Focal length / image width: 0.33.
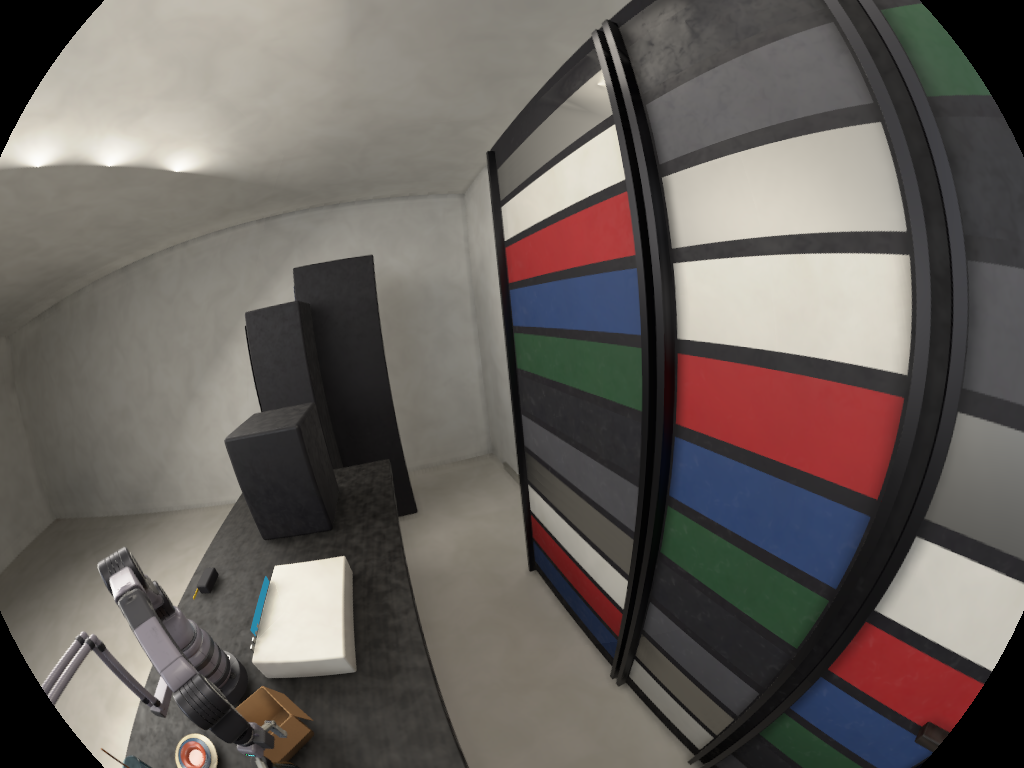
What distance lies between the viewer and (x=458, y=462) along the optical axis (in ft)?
12.59

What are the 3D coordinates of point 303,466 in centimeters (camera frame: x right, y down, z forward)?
(-86.3, 34.2, 118.6)

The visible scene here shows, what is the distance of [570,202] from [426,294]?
2.66 metres

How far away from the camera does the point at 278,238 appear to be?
2.67 meters

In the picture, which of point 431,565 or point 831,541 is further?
point 431,565

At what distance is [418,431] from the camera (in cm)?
363.5

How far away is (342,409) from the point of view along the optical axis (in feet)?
8.02

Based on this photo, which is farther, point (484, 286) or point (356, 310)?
point (484, 286)

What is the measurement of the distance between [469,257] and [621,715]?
156.36 inches

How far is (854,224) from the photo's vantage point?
287 millimetres

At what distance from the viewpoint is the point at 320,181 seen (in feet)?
7.27

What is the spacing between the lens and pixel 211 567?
2.957ft

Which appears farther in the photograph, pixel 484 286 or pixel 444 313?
pixel 444 313

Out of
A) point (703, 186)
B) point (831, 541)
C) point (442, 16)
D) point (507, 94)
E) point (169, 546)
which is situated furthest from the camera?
point (169, 546)

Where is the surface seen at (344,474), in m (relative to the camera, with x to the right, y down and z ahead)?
(-1.024, 0.553, 1.840)

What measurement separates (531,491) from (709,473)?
1.27 meters

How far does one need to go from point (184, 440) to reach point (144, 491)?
3.984ft

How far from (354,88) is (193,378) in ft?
10.88

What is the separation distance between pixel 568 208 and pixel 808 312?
0.84 m

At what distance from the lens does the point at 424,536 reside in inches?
98.38

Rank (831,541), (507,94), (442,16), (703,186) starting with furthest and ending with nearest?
1. (507,94)
2. (442,16)
3. (703,186)
4. (831,541)

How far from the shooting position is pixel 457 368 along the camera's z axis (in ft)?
12.08

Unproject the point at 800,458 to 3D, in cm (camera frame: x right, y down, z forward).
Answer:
(54.5, 14.1, 46.3)
